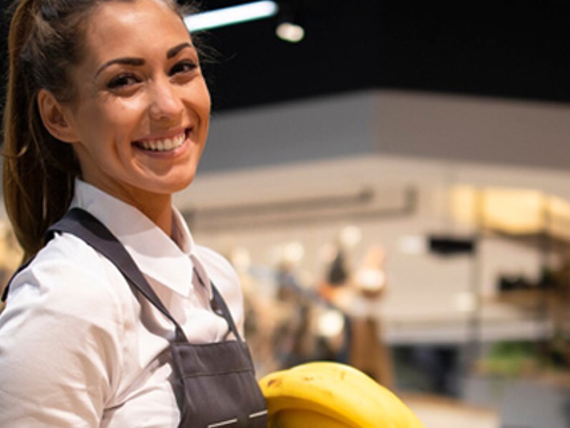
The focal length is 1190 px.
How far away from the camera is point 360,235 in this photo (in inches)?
352

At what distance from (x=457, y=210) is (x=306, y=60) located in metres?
1.95

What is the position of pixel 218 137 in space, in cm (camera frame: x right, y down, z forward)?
(-36, -42, 664)

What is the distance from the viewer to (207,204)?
7.57 meters

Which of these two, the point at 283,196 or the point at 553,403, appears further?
the point at 553,403

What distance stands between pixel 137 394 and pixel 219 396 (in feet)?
0.35

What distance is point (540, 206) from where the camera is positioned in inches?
304

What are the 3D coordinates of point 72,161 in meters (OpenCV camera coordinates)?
(-0.30, -0.07, 1.76)

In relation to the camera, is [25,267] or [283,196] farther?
[283,196]

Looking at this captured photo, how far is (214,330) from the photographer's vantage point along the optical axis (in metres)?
1.61

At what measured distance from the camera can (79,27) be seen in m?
1.61

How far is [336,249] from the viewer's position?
7.50 m

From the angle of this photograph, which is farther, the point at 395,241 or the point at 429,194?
the point at 395,241

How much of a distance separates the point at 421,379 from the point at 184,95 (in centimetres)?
1232

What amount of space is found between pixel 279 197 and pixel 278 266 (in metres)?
0.74

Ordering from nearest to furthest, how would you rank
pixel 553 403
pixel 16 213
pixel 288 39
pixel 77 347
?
pixel 77 347, pixel 16 213, pixel 288 39, pixel 553 403

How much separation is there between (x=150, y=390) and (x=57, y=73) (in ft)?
1.47

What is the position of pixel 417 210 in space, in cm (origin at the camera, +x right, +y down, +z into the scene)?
(86, -2, 770)

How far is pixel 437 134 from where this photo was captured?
599 cm

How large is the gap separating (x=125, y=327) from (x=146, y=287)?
7 cm

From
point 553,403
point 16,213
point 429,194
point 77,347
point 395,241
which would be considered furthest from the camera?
point 553,403

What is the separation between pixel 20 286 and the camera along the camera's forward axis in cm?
146

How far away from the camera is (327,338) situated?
7276 mm
